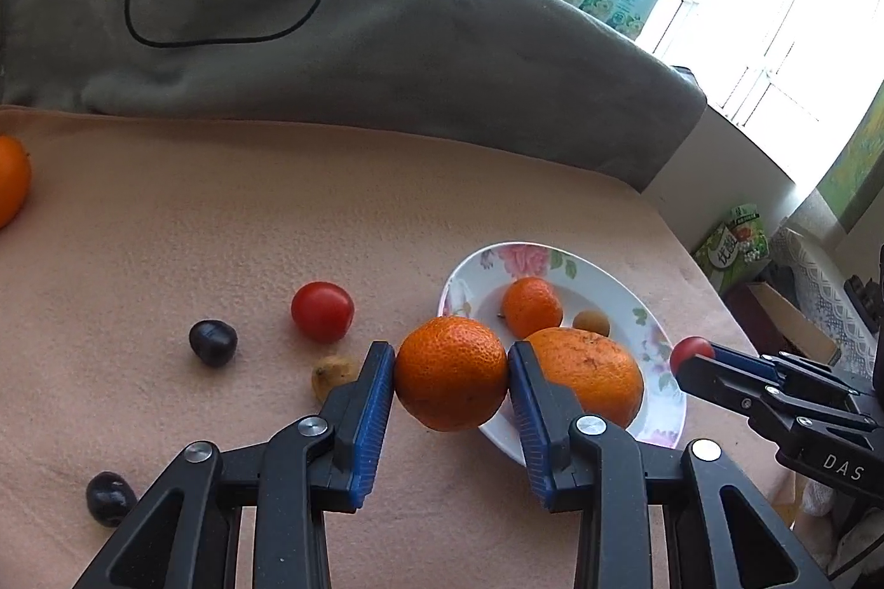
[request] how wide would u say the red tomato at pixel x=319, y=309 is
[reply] Roughly 33mm.
